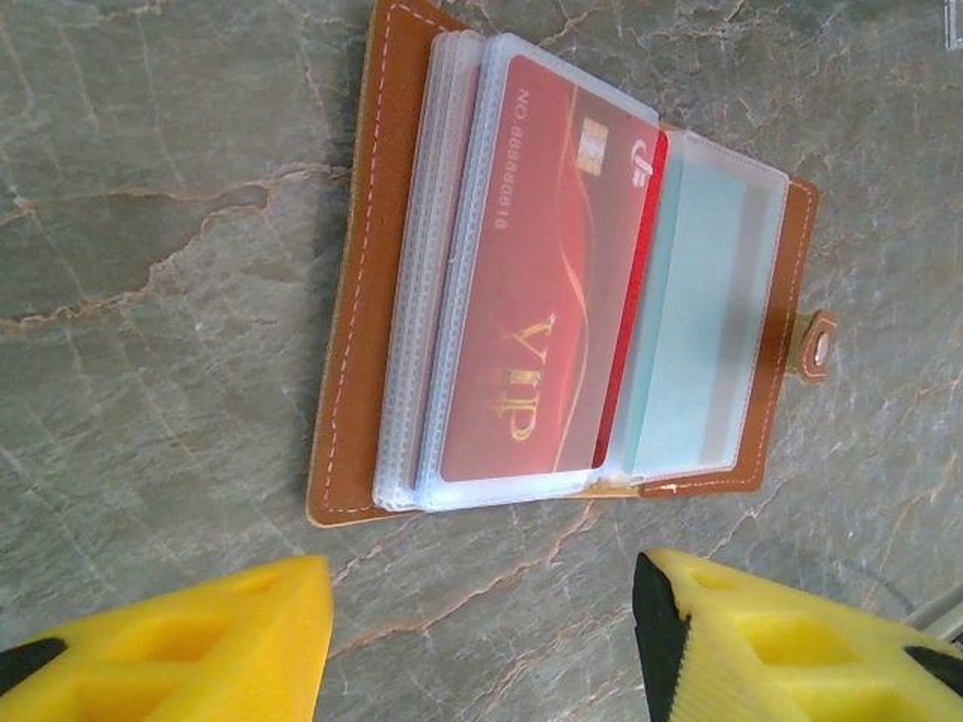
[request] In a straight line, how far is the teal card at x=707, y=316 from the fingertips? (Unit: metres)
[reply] 0.112
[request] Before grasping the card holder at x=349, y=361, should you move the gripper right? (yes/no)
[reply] no
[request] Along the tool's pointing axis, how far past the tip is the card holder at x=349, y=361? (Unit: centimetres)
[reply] 3.4
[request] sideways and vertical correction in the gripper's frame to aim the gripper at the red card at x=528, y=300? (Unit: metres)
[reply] right by 0.010; up by 0.029
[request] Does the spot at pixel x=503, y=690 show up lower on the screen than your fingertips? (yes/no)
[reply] yes
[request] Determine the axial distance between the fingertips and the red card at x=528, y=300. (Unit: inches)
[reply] 2.0
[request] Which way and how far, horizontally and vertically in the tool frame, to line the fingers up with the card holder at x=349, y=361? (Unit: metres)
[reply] left by 0.026; up by 0.022
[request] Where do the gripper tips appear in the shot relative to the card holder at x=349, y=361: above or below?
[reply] below
